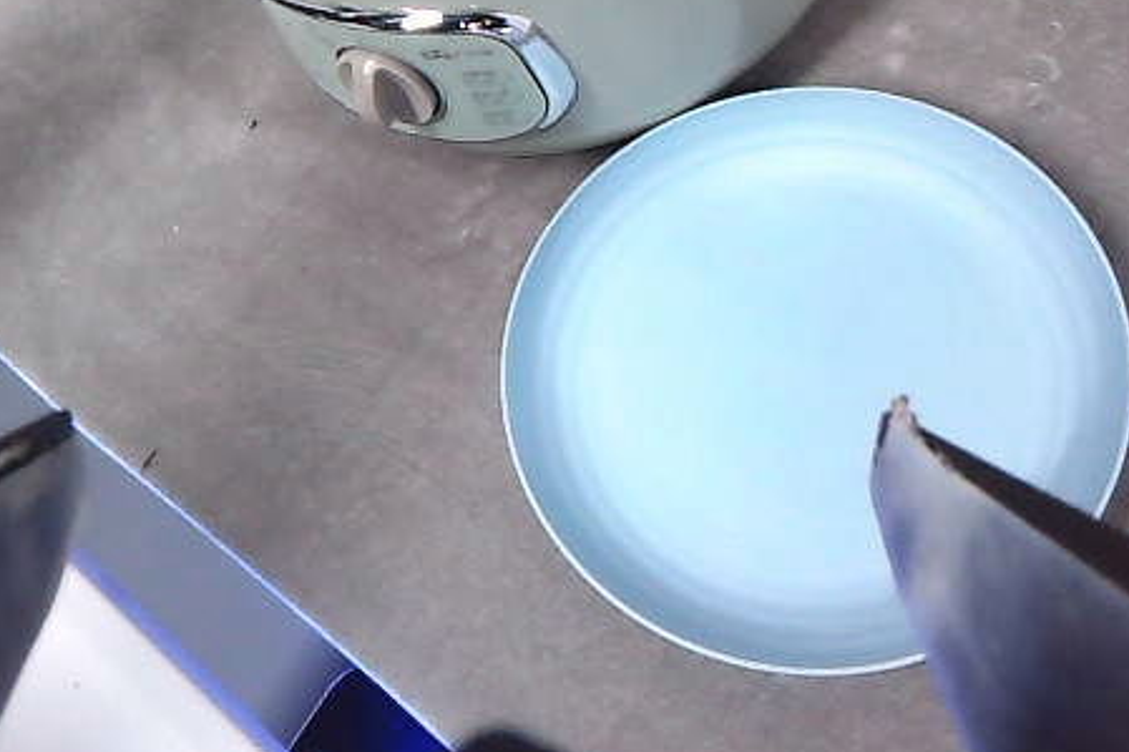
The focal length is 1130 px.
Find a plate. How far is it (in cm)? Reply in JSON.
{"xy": [815, 381], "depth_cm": 38.8}
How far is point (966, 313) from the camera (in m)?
0.380
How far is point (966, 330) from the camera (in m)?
0.378
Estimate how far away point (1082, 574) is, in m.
0.096
